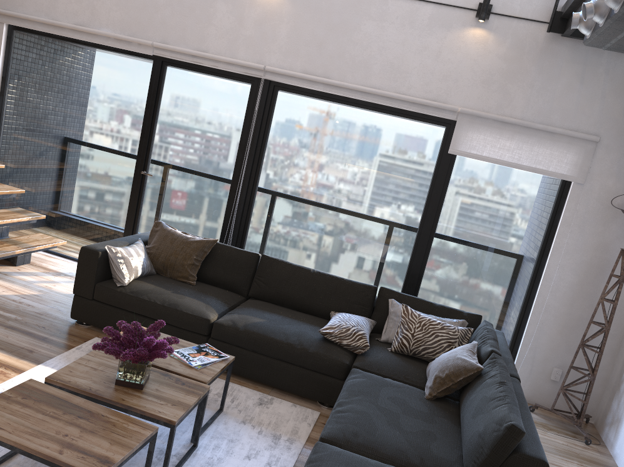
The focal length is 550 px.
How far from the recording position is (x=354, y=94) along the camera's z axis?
177 inches

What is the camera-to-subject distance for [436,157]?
14.8 ft

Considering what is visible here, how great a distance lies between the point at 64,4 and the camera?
5.02 metres

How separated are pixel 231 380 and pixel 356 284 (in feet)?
3.92

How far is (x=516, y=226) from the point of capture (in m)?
4.43

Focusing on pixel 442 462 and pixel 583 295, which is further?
pixel 583 295

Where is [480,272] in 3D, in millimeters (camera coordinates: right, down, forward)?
(1380, 322, 4534)

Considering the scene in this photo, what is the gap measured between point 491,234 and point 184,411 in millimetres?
2945

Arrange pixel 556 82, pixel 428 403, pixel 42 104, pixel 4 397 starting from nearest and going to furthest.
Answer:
pixel 4 397 < pixel 428 403 < pixel 556 82 < pixel 42 104

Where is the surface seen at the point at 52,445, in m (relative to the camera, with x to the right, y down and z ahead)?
(-0.97, 0.79, 2.05)

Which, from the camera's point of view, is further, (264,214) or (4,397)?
(264,214)

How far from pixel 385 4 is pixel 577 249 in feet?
7.95

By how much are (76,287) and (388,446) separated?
2.50 meters

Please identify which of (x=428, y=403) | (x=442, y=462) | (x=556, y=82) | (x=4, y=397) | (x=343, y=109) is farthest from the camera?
(x=343, y=109)

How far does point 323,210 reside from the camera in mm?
4776

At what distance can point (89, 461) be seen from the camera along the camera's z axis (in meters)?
2.01

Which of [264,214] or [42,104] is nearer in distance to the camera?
[264,214]

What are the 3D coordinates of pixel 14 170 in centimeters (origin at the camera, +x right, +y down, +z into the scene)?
(-291, -62, 542)

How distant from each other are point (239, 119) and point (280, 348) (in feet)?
7.18

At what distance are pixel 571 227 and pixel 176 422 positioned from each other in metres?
3.29

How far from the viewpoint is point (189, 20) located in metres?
4.77

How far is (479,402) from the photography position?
282cm

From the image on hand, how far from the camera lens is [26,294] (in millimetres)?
4297
